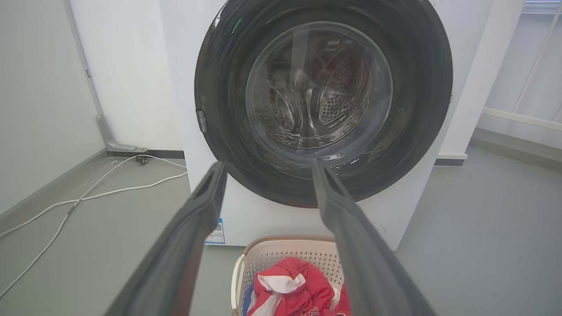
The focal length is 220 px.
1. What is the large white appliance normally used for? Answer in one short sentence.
It is used for washing clothes.
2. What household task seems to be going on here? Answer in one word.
Laundry
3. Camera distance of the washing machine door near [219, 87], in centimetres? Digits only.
41.8
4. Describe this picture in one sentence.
A gripper is in front of a white front-loading washing machine with a dark round door, and a basket holding red, white and blue fabric sits on the grey floor below.
